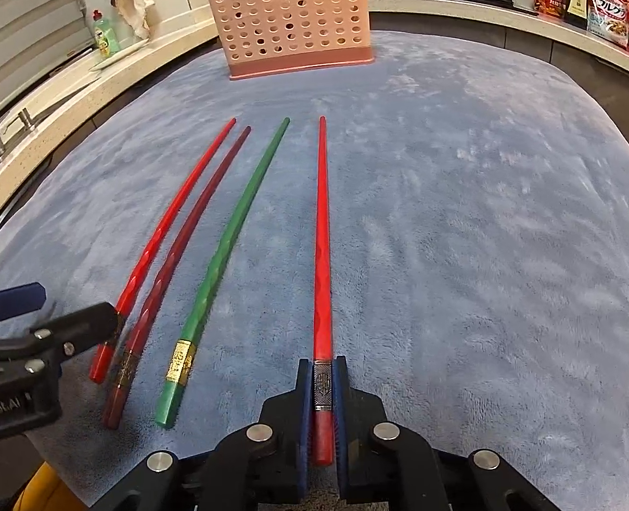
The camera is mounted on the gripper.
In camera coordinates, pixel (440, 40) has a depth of 16.8 in.
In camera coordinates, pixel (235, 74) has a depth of 14.6 in.
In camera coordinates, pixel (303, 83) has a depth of 12.6 in.
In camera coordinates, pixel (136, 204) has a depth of 8.7 in.
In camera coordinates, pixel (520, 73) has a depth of 12.5 in.
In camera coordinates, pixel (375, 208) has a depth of 6.9 in.
